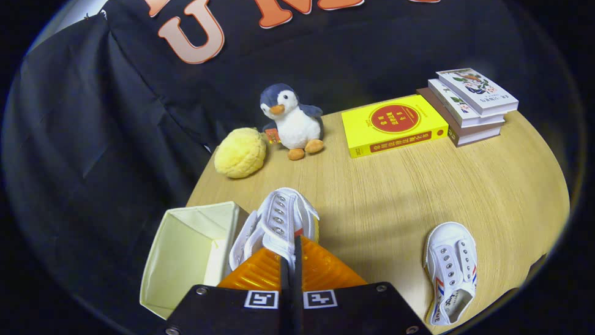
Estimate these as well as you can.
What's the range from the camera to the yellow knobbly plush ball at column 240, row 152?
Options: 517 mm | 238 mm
517 mm

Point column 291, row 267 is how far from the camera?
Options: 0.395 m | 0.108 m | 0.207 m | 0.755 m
0.108 m

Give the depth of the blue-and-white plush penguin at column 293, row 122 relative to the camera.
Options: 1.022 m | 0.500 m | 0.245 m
0.500 m

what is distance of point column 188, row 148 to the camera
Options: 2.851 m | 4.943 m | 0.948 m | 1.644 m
0.948 m

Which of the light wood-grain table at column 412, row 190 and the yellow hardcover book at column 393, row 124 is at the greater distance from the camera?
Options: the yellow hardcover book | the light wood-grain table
the yellow hardcover book

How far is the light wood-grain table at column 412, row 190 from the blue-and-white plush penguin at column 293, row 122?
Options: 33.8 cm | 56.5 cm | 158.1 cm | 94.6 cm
33.8 cm

